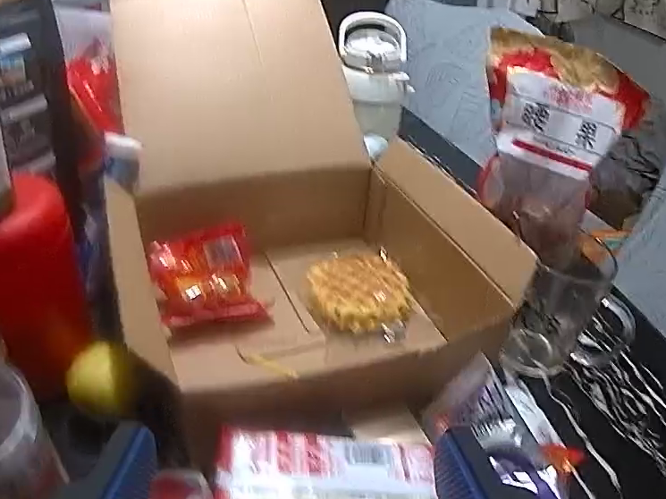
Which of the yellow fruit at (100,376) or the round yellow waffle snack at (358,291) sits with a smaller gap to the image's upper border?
the round yellow waffle snack
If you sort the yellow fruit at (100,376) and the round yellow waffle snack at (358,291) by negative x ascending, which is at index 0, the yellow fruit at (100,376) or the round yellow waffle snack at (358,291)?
the round yellow waffle snack
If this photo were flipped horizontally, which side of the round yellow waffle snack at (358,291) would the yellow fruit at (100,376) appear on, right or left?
right
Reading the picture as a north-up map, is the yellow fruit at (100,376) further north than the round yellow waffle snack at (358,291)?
no
